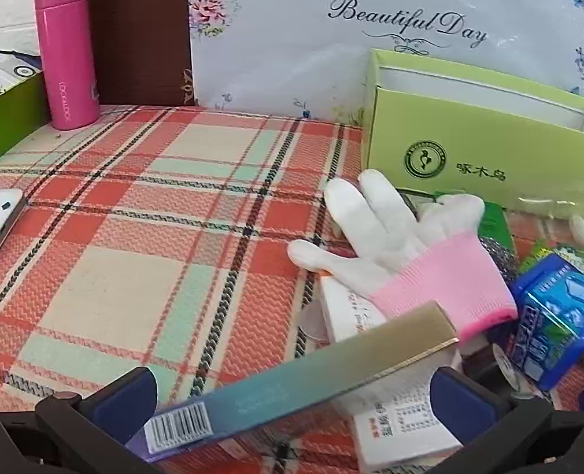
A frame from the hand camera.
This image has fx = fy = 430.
The distance from the camera to the long box at column 298, row 384 is 16 cm.
The estimated depth of the point at column 229, row 262 from the camera is 29 cm.
In this image, the depth of the point at column 151, row 284 is roughly 27 cm.
From the viewpoint of this photo, the point at column 231, row 125 is 45 cm away.
The z-distance from the camera to the point at column 488, row 207 is 33 cm.
